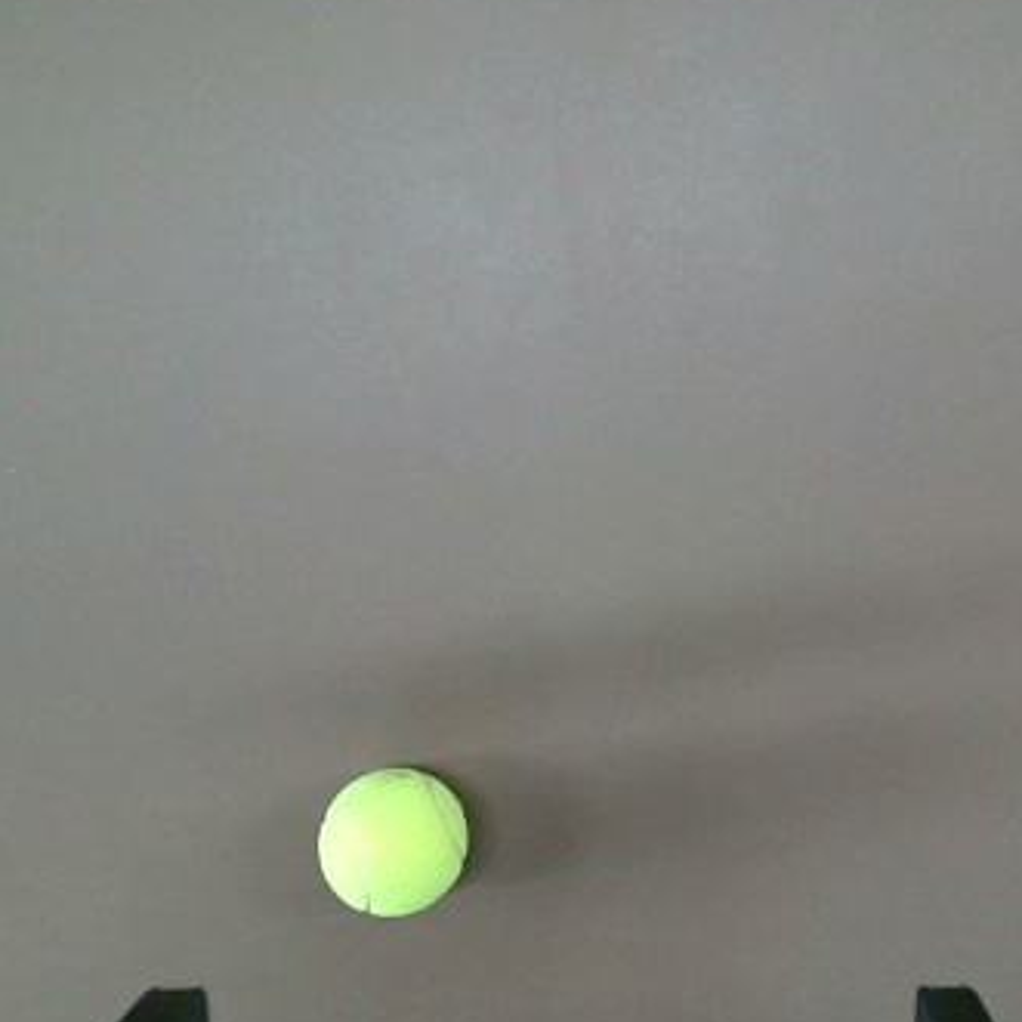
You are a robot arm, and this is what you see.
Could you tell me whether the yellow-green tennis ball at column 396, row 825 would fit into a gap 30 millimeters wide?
no
